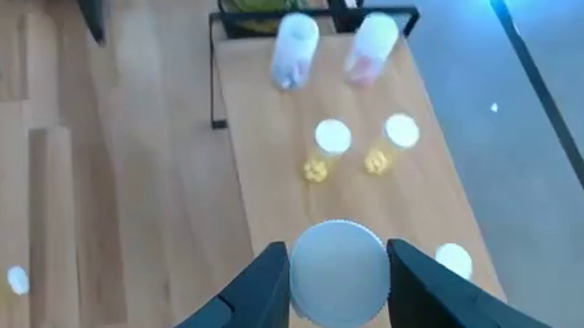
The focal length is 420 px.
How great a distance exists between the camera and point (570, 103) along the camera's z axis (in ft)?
5.71

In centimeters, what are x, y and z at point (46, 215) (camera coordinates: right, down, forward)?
(-25.4, 5.4, 43.2)

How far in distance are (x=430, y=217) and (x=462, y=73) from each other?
5.017 feet

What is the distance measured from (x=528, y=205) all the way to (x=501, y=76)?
0.57 m

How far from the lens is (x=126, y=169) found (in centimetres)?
46.8

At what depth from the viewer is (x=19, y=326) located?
0.39 meters

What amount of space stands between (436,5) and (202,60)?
1.59 m

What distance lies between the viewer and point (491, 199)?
1479 mm

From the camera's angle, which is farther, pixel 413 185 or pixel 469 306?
pixel 413 185

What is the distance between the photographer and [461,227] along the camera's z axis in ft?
1.14

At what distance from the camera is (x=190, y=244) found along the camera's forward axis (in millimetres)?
444

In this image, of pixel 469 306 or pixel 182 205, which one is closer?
pixel 469 306

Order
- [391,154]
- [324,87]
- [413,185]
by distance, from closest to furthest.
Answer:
[391,154]
[413,185]
[324,87]

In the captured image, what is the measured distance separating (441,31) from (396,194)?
1.64 meters

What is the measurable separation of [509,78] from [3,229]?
183.1 centimetres

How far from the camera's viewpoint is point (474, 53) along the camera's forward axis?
1.76 metres

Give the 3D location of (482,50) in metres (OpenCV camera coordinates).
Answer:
(0.809, -0.481, 1.772)

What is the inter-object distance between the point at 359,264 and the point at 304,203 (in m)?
0.24

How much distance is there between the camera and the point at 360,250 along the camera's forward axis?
0.10 m

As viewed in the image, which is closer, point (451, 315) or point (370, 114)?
point (451, 315)

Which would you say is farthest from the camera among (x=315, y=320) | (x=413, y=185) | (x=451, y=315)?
(x=413, y=185)

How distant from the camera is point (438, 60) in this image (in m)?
1.70

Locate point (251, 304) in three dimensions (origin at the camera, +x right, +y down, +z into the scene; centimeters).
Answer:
(-0.7, 2.4, 7.0)
